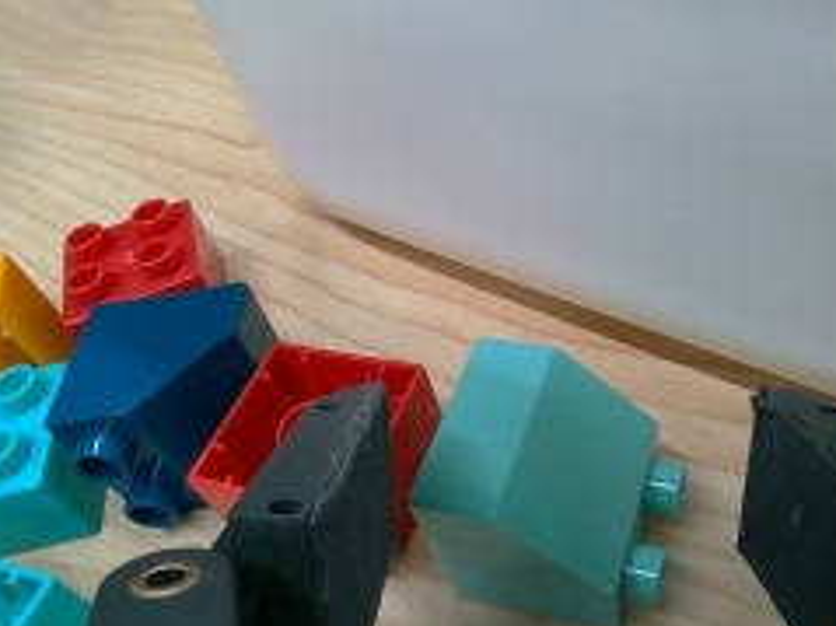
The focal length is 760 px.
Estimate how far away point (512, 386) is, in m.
0.11
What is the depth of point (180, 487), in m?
0.14
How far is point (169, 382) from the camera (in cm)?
13.0
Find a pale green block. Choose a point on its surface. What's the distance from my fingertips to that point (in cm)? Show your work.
Where the fingertips would meet: at (569, 463), depth ≈ 11.2 cm
Pale green block: at (540, 480), depth ≈ 10.7 cm
Ahead = object depth − fingertip depth = 10.7 − 11.2 = -0.5 cm
Right of the fingertips ≈ -0.4 cm
Down from the fingertips ≈ 0.2 cm
Straight-line distance = √(ahead² + right² + down²) = √((-0.5)² + (-0.4)² + 0.2²) = 0.7 cm
